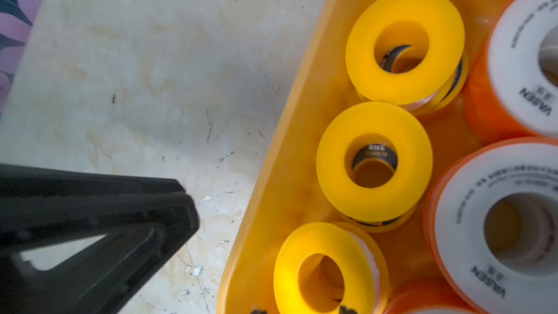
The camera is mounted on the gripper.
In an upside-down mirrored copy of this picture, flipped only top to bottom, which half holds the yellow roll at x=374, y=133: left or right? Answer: right
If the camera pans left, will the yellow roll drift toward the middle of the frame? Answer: no
